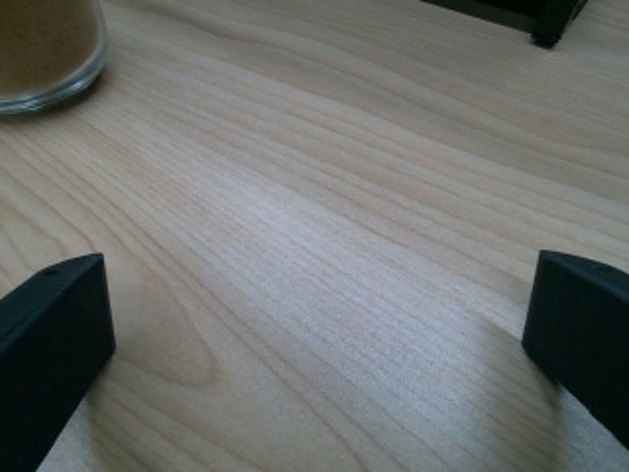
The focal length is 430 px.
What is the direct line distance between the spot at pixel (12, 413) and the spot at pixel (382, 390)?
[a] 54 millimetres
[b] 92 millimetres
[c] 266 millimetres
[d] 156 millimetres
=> b
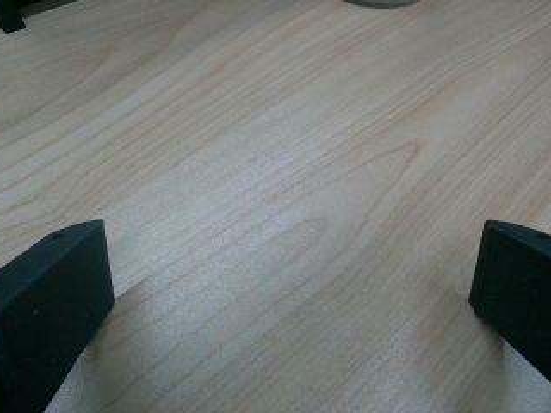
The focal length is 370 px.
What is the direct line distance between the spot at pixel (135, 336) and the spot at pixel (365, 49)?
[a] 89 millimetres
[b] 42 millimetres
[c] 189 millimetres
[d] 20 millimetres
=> c
